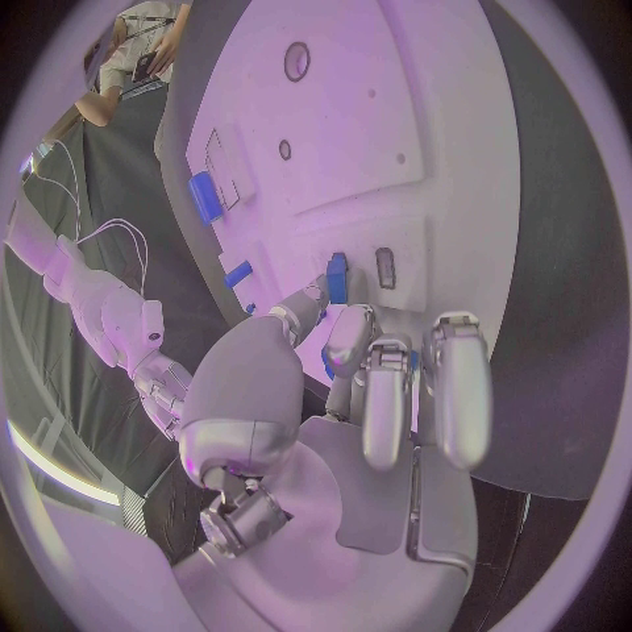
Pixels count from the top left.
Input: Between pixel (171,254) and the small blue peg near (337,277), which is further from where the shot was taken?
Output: pixel (171,254)
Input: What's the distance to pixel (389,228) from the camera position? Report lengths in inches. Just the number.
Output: 3.7
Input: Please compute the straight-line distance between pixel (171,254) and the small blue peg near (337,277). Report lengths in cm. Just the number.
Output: 109.7
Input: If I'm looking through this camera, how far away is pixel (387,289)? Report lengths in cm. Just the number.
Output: 11.7
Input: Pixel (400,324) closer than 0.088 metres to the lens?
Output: No.
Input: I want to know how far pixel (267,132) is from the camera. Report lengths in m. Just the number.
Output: 0.111
